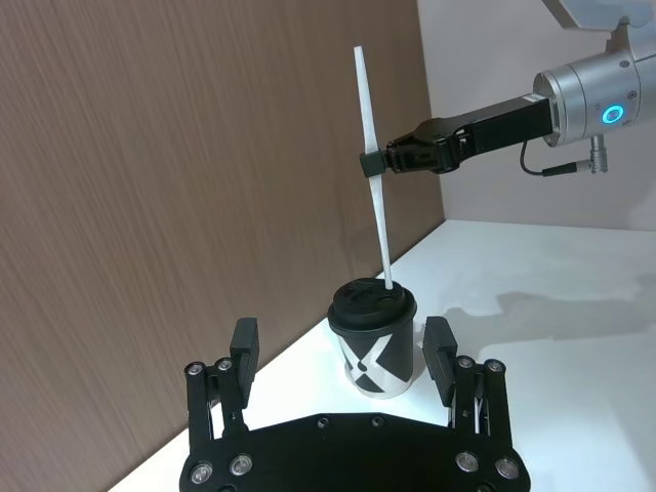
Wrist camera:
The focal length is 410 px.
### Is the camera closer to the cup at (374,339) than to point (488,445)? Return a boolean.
false

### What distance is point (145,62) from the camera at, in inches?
Roughly 14.7 inches.

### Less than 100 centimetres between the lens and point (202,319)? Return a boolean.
true

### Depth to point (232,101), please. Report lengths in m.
The camera is 0.446 metres from point (232,101).

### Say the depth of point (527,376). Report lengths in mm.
Close to 412 millimetres.

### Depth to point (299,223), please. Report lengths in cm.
Depth: 54.5 centimetres.

